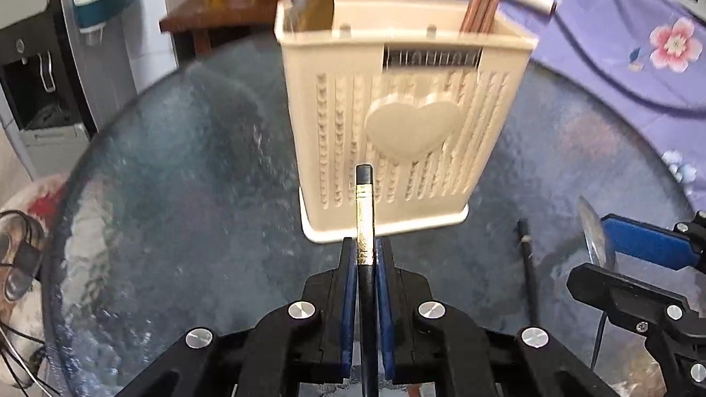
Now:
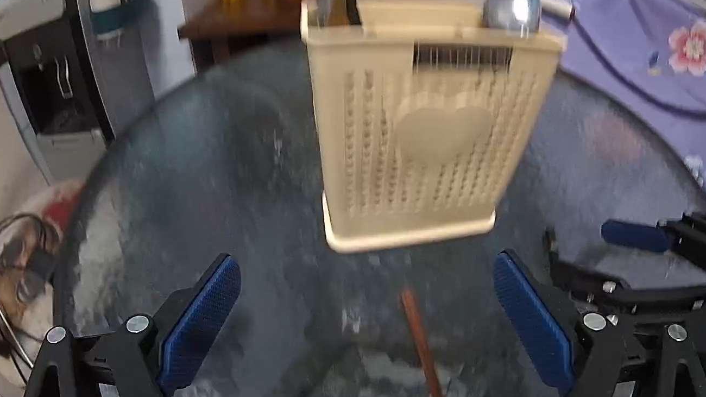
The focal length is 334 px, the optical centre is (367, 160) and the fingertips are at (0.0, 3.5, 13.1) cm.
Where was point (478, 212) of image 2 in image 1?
[450, 205]
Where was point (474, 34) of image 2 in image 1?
[445, 33]
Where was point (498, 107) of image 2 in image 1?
[468, 105]
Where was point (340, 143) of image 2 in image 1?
[314, 139]
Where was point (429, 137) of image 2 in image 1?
[400, 133]
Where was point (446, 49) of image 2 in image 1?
[415, 48]
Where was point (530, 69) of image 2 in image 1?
[500, 68]
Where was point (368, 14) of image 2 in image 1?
[341, 14]
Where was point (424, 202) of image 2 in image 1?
[397, 195]
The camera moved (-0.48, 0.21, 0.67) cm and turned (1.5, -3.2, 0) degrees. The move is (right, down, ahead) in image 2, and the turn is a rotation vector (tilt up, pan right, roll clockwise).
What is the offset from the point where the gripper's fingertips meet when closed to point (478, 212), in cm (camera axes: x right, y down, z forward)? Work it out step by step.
Same point in image 1: (450, 205)
Lens distortion: small
With the camera's turn undone = (450, 205) rotated by (-1.5, 3.2, 0) degrees = (470, 215)
Shift in x = 470 − 478 = -8 px, too small to triangulate
Estimated depth ≈ 23.8 cm
Right of the camera ≈ 8.3 cm
Down from the camera ≈ 3.9 cm
Offset = (right, down, depth) − fingertips = (8.3, 3.9, 23.8) − (0.0, 3.5, 13.1) = (8.3, 0.4, 10.7) cm
Would closing now pinch that exact spot? no
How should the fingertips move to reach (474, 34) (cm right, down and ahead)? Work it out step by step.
Same point in image 1: (445, 33)
Lens distortion: too large to triangulate
Estimated depth ≈ 14.2 cm
Right of the camera ≈ 5.0 cm
Down from the camera ≈ -5.9 cm
Offset = (right, down, depth) − fingertips = (5.0, -5.9, 14.2) − (0.0, 3.5, 13.1) = (5.0, -9.4, 1.1) cm
Would closing now pinch that exact spot? no
